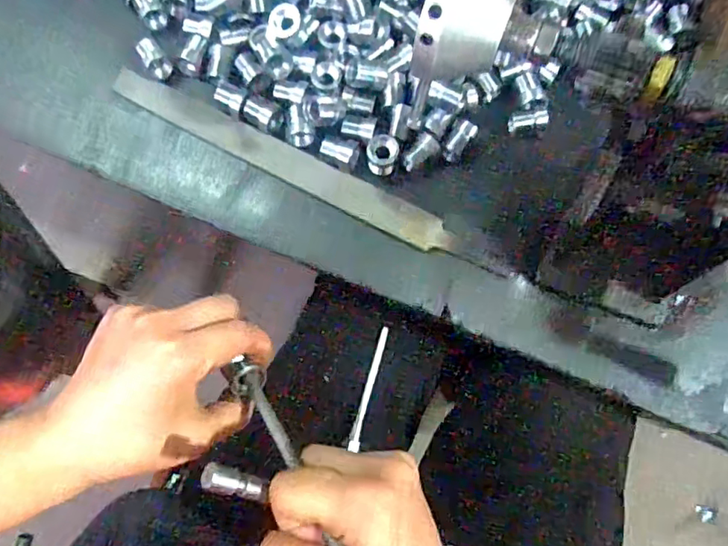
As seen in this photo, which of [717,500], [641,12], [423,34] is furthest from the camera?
[717,500]

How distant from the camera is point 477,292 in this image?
1.195 ft

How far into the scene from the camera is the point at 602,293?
0.36m

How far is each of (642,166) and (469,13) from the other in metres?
0.21

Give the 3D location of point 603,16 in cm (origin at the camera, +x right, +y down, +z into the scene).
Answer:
(16.7, -17.9, 39.0)

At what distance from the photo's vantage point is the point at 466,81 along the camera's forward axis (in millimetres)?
376

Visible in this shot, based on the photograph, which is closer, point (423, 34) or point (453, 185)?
point (423, 34)

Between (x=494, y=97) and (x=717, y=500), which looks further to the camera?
(x=717, y=500)

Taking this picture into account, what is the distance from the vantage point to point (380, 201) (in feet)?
1.23

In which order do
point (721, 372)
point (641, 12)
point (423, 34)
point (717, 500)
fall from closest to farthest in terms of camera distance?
point (423, 34) → point (721, 372) → point (641, 12) → point (717, 500)

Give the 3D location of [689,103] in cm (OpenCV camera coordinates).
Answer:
(20.9, -10.9, 36.1)

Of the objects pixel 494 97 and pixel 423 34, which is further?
pixel 494 97

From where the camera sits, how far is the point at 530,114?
36.9cm

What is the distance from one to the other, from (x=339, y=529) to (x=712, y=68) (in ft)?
1.18

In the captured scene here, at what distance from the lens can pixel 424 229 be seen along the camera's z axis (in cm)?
36.5

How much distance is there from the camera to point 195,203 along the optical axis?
38.5cm

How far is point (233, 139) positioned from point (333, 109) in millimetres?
71

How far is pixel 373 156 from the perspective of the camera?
364 mm

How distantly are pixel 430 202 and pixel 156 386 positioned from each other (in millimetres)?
203

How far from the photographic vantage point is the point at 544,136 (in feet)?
1.22

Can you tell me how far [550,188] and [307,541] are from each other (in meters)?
0.26

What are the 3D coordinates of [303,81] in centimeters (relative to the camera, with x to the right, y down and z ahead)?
(-4.1, -12.9, 37.7)

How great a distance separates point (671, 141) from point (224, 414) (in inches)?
12.59
